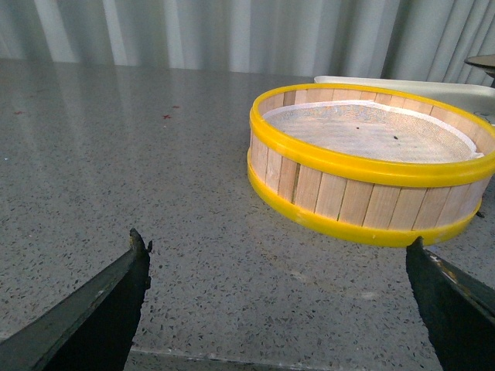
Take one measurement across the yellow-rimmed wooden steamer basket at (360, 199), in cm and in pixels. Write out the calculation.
True size: about 18.1 cm
Edge pixels: (250, 147), (487, 183)
Size in the image = sqrt((487 - 250)^2 + (183 - 147)^2) = 240 px
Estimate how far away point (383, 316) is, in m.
0.17
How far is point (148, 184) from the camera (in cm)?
28.5
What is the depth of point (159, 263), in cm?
20.1
